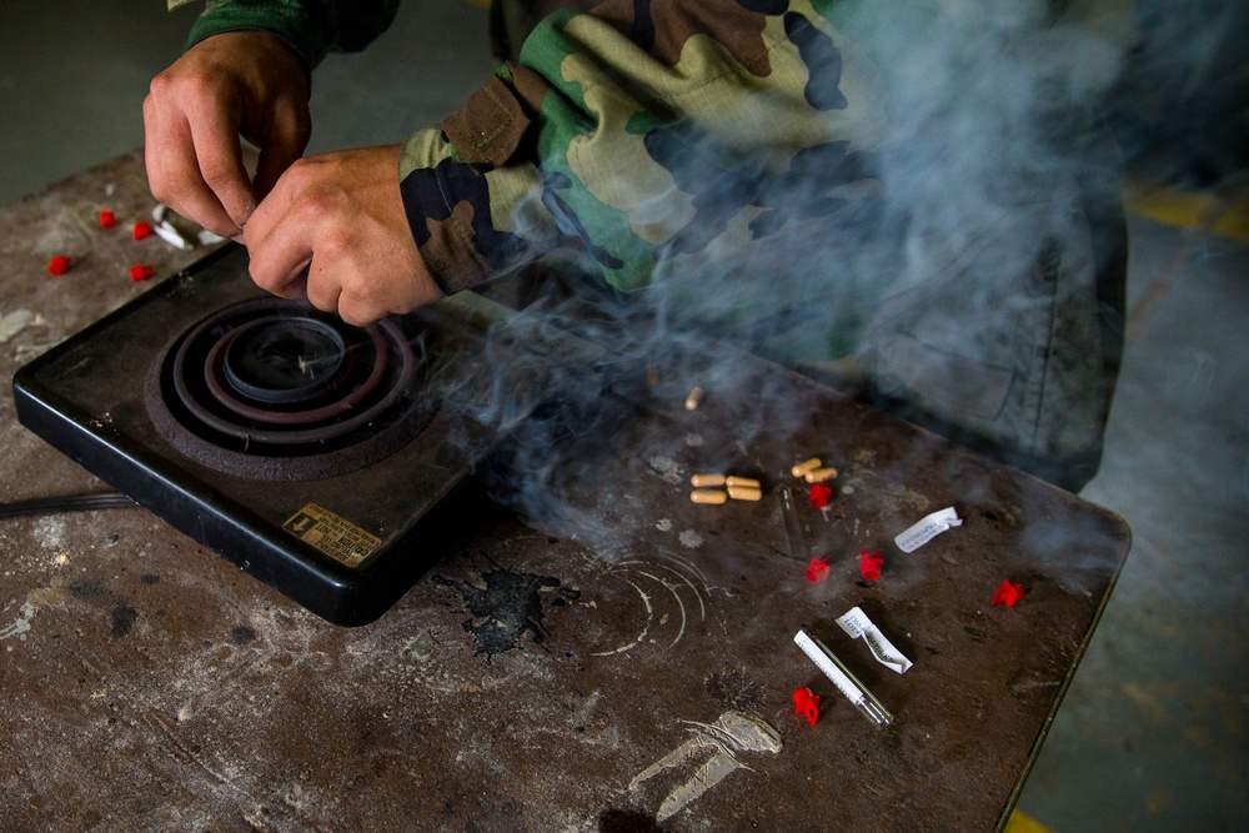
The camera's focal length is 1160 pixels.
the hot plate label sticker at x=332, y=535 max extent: 4.7 cm
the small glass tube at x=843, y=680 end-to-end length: 6.9 cm
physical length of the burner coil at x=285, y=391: 16.0 cm
